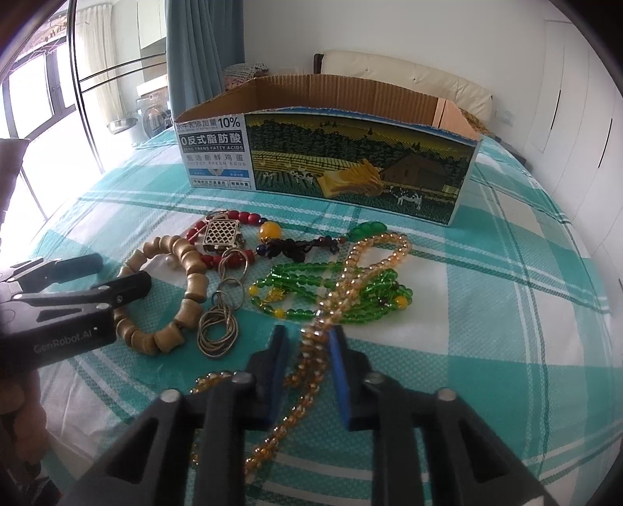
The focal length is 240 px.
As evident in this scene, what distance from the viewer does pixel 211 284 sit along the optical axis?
5.96 inches

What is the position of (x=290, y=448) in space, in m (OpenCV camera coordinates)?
(-0.008, 0.084, 0.090)

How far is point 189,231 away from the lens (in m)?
0.176

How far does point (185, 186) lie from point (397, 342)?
26.3cm

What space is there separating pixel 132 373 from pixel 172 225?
0.136 metres

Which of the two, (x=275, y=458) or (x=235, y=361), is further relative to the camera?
(x=235, y=361)

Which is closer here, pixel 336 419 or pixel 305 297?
pixel 336 419

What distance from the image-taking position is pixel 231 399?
61 millimetres

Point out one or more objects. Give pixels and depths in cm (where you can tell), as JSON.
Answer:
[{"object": "open cardboard box", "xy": [331, 155], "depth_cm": 17.4}, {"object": "golden bead necklace", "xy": [350, 280]}, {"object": "red bead bracelet", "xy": [241, 217]}, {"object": "green bead necklace", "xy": [311, 288]}]

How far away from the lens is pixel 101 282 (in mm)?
151

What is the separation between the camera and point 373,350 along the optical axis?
123 millimetres

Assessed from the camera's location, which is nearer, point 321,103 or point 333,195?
point 333,195

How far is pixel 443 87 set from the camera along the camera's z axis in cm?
141.6

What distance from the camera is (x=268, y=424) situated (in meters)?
0.061

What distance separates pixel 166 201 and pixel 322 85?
26.9 centimetres

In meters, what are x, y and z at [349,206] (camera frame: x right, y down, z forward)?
(0.038, -0.057, 0.208)

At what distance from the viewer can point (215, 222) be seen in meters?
0.172

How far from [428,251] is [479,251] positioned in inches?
2.25
